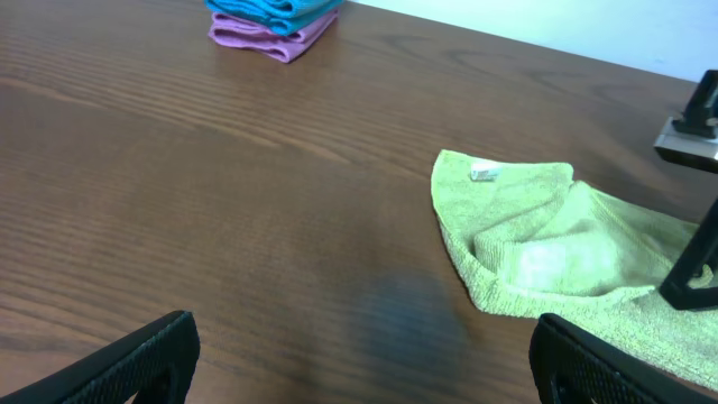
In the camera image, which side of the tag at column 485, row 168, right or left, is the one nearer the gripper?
left
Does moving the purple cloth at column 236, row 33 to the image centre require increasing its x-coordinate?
yes
